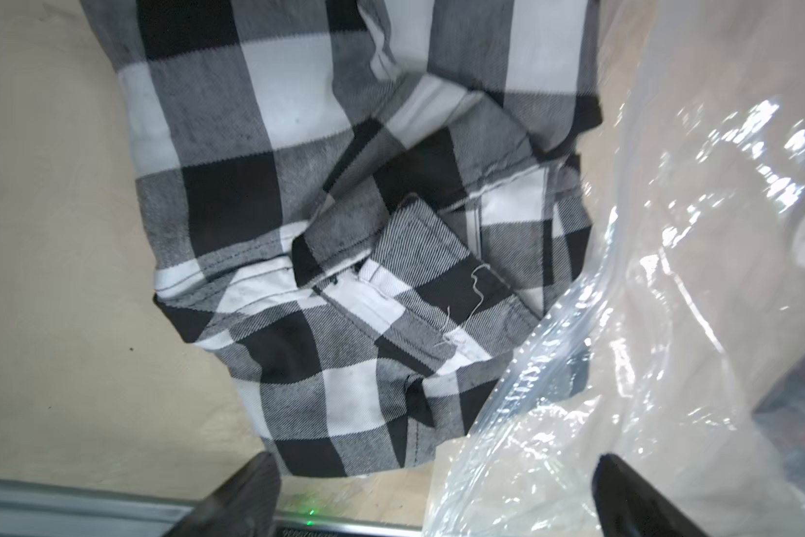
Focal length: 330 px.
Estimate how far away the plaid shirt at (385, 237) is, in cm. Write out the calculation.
True span ≈ 22.3 cm
Opposite edges: (148, 237), (587, 237)
Span in pixels = 587 - 148 = 439 px
Depth = focal length × true span / span in pixels = 330 × 22.3 / 439 = 16.8 cm
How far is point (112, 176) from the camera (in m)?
0.17
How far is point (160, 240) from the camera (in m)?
0.14
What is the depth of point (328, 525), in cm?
27.6
